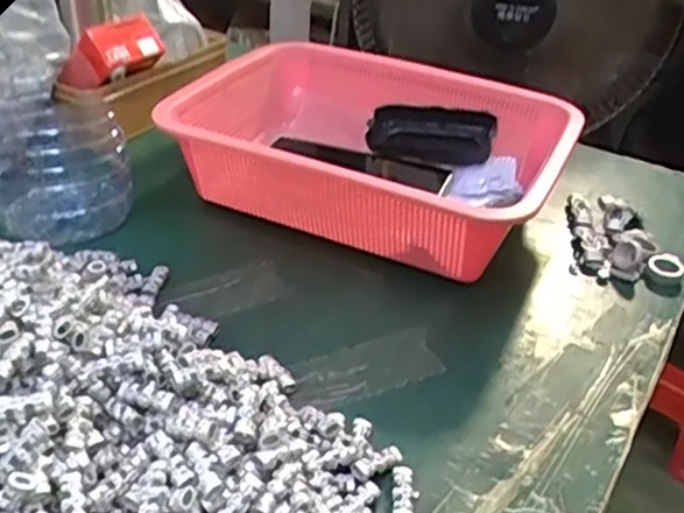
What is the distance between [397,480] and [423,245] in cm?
17.9

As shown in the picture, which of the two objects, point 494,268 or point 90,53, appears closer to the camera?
point 494,268

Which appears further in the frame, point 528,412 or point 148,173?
point 148,173

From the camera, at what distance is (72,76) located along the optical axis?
25.33 inches

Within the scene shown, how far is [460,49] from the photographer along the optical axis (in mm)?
906

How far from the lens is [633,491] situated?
1.251 metres

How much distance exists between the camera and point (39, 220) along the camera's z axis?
52.7cm

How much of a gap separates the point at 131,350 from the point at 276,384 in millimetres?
84

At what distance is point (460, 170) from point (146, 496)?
0.371m

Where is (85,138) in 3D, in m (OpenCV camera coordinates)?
(-0.196, -0.091, 0.556)

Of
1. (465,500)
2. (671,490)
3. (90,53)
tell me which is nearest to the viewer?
(465,500)

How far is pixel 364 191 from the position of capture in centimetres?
48.5

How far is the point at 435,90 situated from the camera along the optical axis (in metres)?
0.651

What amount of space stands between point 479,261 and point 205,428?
229 mm

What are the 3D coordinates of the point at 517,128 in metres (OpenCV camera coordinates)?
(0.146, -0.106, 0.603)

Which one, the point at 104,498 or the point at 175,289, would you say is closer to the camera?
the point at 104,498

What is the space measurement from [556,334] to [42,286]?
0.328m

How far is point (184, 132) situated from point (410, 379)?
247mm

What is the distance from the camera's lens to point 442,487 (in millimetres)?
384

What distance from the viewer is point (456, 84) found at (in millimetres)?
641

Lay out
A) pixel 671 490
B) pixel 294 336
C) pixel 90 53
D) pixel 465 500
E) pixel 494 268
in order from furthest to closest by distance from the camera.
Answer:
1. pixel 671 490
2. pixel 90 53
3. pixel 494 268
4. pixel 294 336
5. pixel 465 500

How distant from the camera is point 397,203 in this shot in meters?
0.478

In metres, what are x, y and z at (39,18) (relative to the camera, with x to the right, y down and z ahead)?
(-0.255, -0.201, 0.610)
